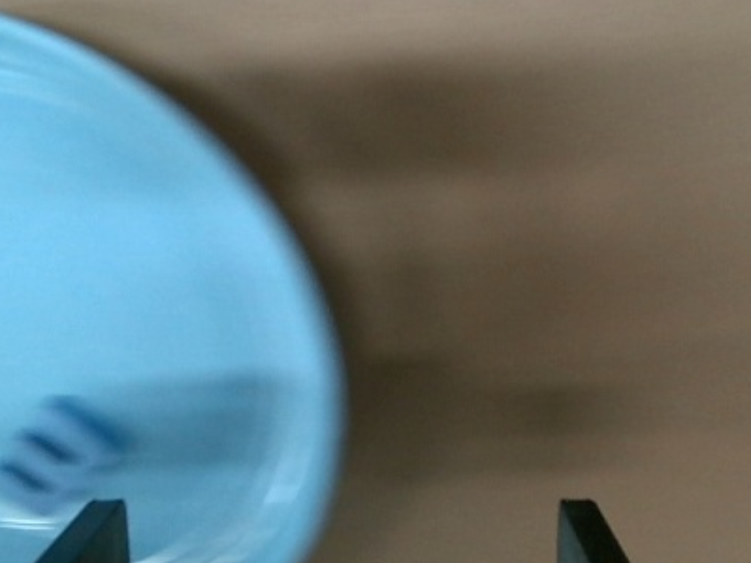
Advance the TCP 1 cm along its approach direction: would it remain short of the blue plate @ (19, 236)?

Yes.

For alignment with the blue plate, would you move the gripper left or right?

Left.

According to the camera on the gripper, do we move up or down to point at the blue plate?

Up.

